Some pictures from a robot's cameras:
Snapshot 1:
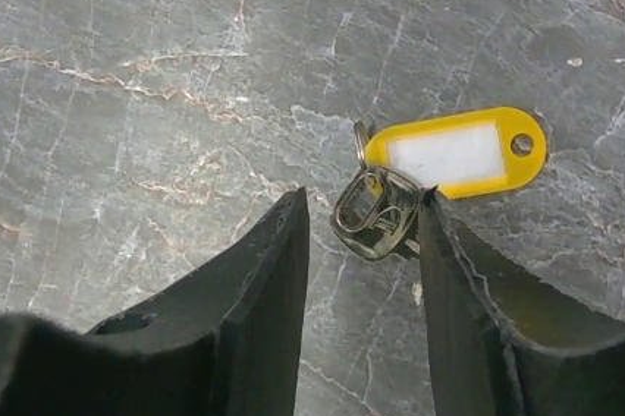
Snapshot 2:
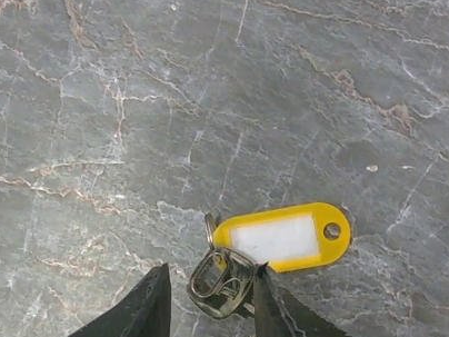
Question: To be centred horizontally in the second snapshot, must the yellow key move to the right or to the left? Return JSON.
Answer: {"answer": "left"}

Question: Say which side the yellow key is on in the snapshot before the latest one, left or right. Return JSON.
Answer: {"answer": "right"}

